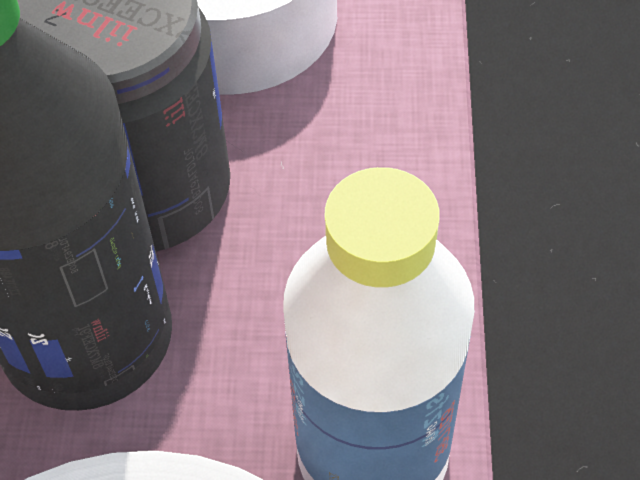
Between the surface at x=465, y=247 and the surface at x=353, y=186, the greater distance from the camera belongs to the surface at x=465, y=247.
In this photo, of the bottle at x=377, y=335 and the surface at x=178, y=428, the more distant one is the surface at x=178, y=428.
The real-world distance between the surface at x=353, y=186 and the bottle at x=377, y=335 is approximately 4 cm.
